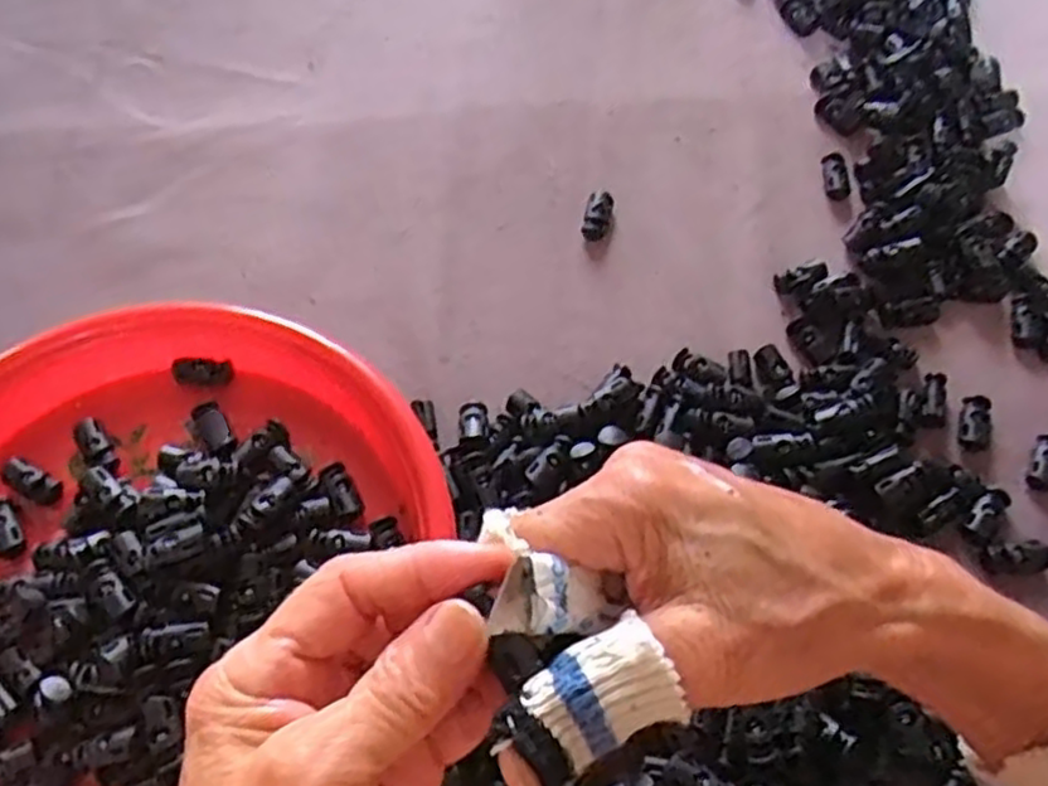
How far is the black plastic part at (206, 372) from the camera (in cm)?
40.7
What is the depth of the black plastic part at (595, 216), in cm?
45.6
